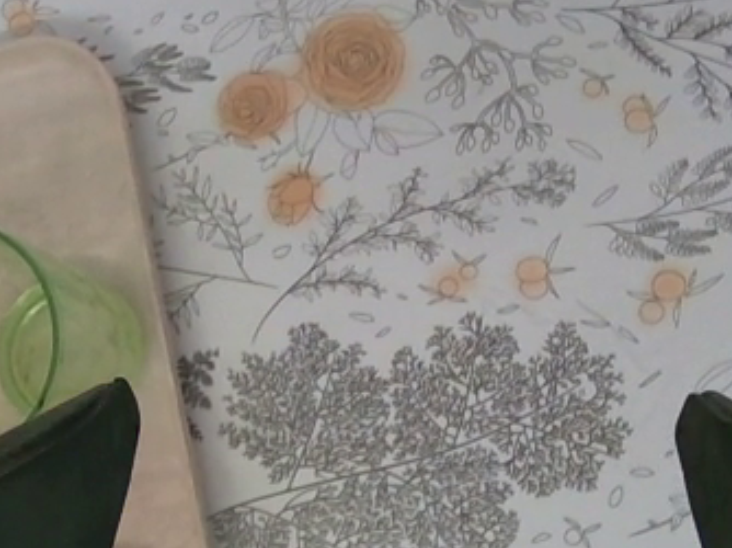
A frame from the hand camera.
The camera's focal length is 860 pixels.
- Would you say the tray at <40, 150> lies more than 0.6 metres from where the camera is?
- Nope
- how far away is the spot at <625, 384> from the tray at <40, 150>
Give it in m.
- 0.238 metres
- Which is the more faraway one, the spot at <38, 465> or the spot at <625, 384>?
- The spot at <625, 384>
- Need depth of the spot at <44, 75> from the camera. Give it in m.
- 0.347 metres
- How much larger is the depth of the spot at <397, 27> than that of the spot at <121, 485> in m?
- 0.182 metres
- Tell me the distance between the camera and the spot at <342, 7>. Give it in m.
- 0.331 metres
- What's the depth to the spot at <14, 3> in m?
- 0.356 metres
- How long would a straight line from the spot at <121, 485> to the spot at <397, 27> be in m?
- 0.228 metres
